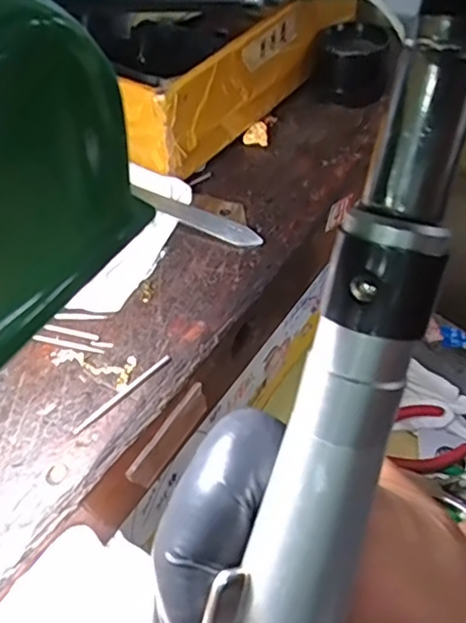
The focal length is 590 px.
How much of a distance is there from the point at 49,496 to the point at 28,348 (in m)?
0.064

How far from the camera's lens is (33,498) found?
0.193 m

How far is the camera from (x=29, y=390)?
0.220 meters

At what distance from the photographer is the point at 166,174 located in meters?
0.278

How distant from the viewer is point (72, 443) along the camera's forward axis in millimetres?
205

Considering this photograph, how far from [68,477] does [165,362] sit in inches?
2.15

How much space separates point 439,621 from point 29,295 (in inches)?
3.88

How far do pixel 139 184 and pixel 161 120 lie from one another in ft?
0.118

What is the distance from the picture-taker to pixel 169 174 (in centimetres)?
27.8

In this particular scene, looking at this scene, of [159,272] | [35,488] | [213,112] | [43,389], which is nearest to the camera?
[35,488]

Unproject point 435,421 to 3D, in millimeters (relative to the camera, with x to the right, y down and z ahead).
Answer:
(156, 85, 467)

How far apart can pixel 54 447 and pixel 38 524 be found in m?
0.027

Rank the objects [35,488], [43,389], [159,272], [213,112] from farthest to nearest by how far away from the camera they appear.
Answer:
[213,112] > [159,272] > [43,389] > [35,488]

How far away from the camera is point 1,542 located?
184 millimetres

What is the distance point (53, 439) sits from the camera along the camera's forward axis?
20.6cm

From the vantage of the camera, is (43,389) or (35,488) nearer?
(35,488)

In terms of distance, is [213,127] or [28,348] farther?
[213,127]

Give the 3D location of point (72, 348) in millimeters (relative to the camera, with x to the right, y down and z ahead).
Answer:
(-64, 15, 231)

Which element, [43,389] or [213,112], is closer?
[43,389]

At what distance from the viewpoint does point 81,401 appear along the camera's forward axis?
216 mm

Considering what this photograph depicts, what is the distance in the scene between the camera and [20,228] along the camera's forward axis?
0.303 feet

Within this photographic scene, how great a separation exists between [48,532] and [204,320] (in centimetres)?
9.6

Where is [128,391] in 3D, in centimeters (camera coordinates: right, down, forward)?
(-3.9, 3.0, 21.7)
